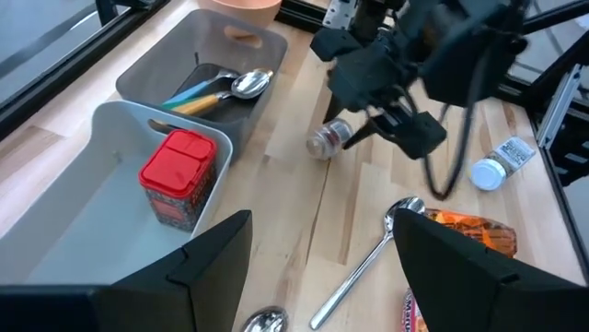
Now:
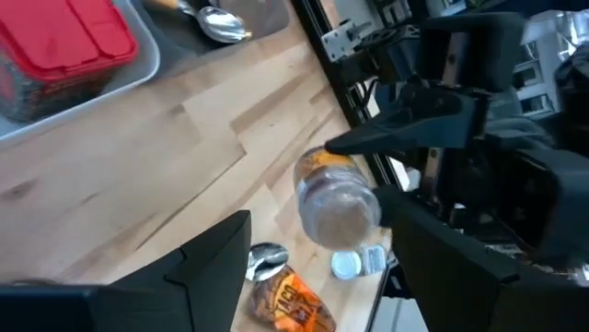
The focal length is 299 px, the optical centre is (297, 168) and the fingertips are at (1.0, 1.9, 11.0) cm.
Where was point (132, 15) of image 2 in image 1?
[198, 126]
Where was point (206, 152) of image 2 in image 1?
[304, 172]
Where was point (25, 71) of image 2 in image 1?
[178, 198]
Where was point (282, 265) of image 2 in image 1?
[421, 211]
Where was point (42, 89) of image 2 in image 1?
[191, 202]
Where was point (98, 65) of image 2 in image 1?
[203, 167]
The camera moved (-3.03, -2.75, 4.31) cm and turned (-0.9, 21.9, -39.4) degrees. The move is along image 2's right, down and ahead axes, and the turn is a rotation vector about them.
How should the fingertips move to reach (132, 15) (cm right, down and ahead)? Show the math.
In image 1: (198, 126)
Lens distortion: small, but the point shifts too little to triangulate reliably
Depth ≈ 19.8 cm
Right of the camera ≈ -11.1 cm
Down from the camera ≈ -10.3 cm
From the fingertips = (right, down, depth) − fingertips = (-11.1, -10.3, 19.8) − (1.0, 1.9, 11.0) = (-12.1, -12.2, 8.8) cm
Is that point where the fingertips would close? no
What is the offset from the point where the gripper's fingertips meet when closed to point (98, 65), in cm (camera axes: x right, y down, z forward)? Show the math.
In image 1: (203, 167)
Lens distortion: small, but the point shifts too little to triangulate reliably
Depth ≈ 17.5 cm
Right of the camera ≈ -11.8 cm
Down from the camera ≈ -6.1 cm
From the fingertips = (right, down, depth) − fingertips = (-11.8, -6.1, 17.5) − (1.0, 1.9, 11.0) = (-12.8, -8.0, 6.5) cm
Is that point where the fingertips would close? no
